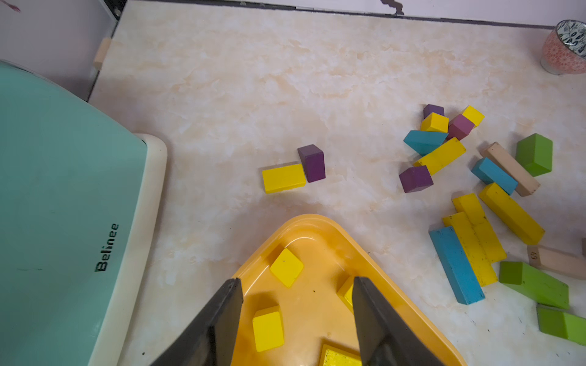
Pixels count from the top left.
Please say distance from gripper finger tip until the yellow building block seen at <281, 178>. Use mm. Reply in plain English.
Something like 207mm.
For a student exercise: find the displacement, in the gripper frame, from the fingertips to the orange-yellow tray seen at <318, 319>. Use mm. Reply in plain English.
Go 28mm to the right, 172mm down and 86mm forward.
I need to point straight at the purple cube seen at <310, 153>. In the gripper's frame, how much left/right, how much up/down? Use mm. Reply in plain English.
The in-plane displacement from the gripper axis to the purple cube seen at <310, 153> amounts to 22mm to the right and 21mm down.
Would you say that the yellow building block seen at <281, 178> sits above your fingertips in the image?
Yes.
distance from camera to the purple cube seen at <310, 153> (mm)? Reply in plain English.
About 302mm from the camera.
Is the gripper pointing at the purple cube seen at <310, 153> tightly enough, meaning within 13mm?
No.
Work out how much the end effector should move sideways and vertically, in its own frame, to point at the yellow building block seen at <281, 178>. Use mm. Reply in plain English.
To line the gripper up with the yellow building block seen at <281, 178> in its own frame, it should move 19mm to the left and 50mm down.
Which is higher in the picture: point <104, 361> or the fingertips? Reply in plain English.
The fingertips are higher in the picture.
